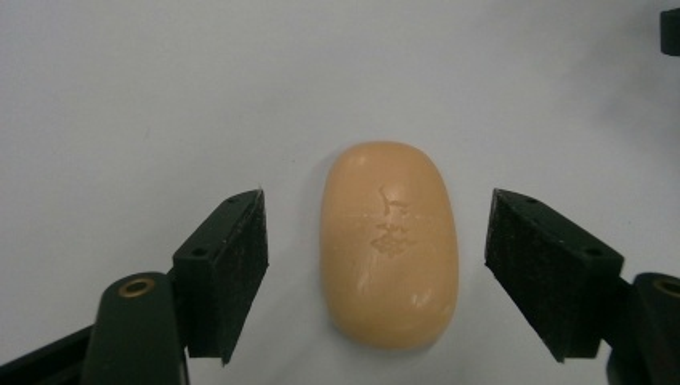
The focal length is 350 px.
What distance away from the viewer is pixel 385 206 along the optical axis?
145 millimetres

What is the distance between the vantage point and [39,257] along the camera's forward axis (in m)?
0.15

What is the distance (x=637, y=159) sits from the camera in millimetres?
188

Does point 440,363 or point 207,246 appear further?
point 440,363

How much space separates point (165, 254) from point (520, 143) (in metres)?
0.19

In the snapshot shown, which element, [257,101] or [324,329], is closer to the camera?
[324,329]

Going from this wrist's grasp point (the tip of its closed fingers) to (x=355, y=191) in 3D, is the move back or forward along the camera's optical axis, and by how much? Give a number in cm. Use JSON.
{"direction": "forward", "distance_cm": 3.6}

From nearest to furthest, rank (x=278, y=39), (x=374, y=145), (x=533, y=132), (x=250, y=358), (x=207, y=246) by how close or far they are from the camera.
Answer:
1. (x=207, y=246)
2. (x=250, y=358)
3. (x=374, y=145)
4. (x=533, y=132)
5. (x=278, y=39)

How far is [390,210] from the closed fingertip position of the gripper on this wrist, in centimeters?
3.3

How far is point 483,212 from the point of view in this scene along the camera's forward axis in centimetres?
17.1

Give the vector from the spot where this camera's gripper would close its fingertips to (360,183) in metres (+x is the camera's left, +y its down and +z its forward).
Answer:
(0.001, -0.011, 0.037)

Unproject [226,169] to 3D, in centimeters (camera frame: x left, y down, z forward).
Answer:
(5.8, -1.2, 17.7)

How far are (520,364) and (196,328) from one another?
0.13 m

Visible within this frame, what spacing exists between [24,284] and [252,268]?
0.13 meters

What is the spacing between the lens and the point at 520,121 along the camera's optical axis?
7.77 inches

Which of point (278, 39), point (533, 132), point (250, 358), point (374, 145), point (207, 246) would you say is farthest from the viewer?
point (278, 39)

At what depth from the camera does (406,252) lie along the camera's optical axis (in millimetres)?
137

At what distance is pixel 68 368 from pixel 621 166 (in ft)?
0.79

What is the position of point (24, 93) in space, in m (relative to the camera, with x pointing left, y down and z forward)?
(0.177, -0.056, 0.194)

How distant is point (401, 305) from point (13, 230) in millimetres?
178

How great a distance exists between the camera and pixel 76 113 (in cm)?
19.0

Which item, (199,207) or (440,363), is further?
(199,207)

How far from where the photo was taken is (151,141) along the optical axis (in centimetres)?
18.3

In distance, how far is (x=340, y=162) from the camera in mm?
159

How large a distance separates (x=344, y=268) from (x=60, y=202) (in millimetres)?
142

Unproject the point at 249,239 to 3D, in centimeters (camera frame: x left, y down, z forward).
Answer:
(2.2, 1.1, 8.5)

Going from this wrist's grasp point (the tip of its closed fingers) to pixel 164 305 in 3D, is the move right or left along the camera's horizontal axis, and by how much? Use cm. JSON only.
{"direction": "left", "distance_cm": 4.1}
